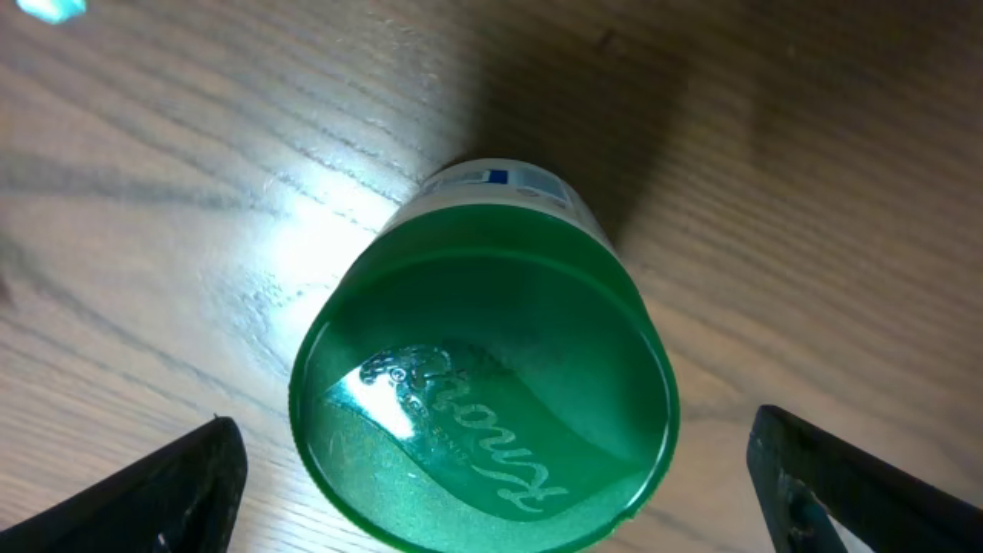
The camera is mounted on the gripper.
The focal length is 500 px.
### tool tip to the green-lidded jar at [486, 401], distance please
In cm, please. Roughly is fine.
2 centimetres

